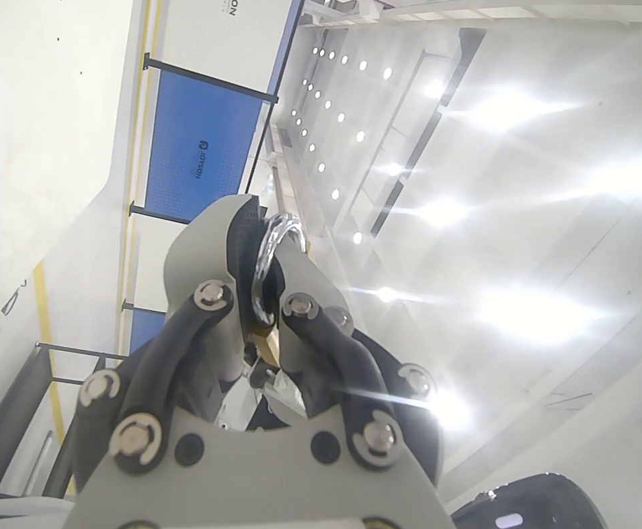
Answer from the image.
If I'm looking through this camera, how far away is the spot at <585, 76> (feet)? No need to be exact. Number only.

9

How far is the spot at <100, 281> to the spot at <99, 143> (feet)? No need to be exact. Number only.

9

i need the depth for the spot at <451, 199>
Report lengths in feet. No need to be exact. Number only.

12

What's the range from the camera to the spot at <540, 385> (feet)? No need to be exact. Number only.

9

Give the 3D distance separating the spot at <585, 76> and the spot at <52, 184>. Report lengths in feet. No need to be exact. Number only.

12

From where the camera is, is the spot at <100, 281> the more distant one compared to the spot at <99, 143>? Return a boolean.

true

